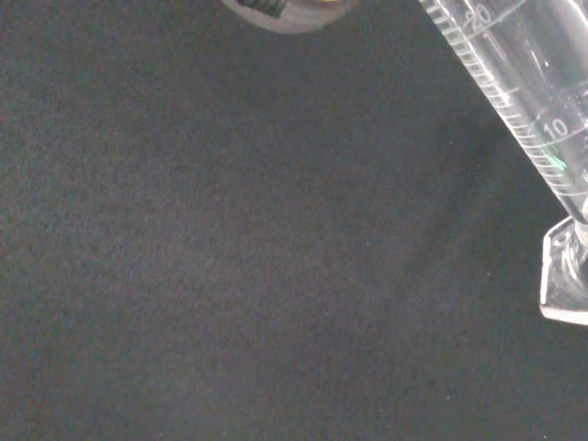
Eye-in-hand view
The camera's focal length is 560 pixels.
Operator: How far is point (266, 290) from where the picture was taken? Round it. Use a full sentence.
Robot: The z-distance from the camera to point (266, 290) is 0.29 m.
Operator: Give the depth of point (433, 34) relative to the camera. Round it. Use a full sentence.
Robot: Judging by eye, point (433, 34) is 0.27 m from the camera.
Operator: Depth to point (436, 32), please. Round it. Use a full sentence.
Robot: Point (436, 32) appears at a camera distance of 0.27 m.
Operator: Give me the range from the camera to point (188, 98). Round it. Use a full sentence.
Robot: Point (188, 98) lies at roughly 0.26 m from the camera.
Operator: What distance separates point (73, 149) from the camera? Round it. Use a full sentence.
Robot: The distance from the camera to point (73, 149) is 0.26 m.
